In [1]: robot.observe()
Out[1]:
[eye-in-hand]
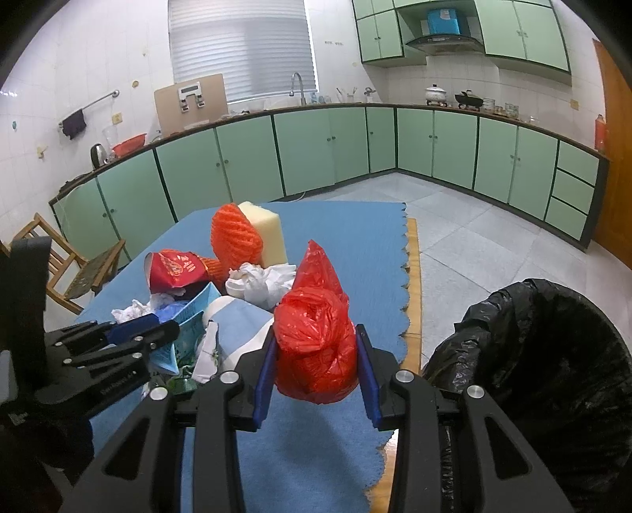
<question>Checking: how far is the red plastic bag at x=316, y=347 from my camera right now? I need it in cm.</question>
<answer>9.3</answer>
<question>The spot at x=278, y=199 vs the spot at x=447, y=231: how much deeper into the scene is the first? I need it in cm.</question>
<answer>53.9</answer>
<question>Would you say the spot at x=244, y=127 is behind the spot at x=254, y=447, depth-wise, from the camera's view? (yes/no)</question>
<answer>yes</answer>
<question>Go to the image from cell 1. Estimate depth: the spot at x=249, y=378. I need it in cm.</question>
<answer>7.8</answer>
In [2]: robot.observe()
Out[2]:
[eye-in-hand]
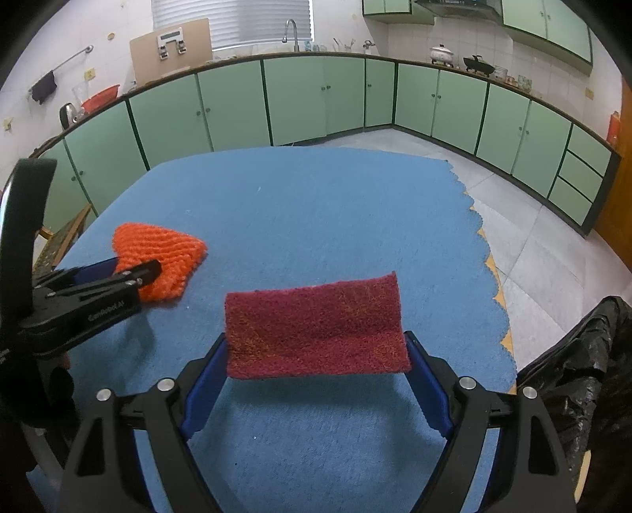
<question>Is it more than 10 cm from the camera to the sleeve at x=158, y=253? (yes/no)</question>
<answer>yes</answer>
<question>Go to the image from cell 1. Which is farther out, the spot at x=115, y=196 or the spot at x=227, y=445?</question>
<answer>spot at x=115, y=196</answer>
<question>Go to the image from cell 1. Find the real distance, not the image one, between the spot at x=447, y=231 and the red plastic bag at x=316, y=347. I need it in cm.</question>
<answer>151.5</answer>
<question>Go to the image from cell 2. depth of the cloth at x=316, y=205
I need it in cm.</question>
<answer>23.3</answer>
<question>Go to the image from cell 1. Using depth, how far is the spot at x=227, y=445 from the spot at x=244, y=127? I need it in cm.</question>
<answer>180.3</answer>
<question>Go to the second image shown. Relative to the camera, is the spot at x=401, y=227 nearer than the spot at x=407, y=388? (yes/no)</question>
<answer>no</answer>
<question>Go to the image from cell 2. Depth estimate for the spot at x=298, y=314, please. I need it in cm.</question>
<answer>10.6</answer>
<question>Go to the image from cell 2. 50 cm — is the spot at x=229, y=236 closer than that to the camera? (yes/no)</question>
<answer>yes</answer>
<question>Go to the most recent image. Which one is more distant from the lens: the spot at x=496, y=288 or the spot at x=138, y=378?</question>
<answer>spot at x=496, y=288</answer>
